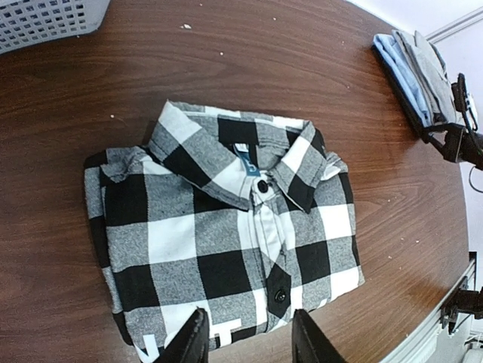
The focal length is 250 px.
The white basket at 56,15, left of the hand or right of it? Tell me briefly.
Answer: I'd say left.
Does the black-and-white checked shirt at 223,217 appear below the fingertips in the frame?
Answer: No.
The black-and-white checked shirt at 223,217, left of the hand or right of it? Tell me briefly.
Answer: I'd say left.
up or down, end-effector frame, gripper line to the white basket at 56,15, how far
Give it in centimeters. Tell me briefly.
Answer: The white basket at 56,15 is 16.5 centimeters up.
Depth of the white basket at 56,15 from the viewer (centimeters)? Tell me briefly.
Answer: Depth: 14.0 centimeters.
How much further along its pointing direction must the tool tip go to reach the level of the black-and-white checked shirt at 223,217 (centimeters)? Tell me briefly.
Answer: About 11.4 centimeters along the axis.
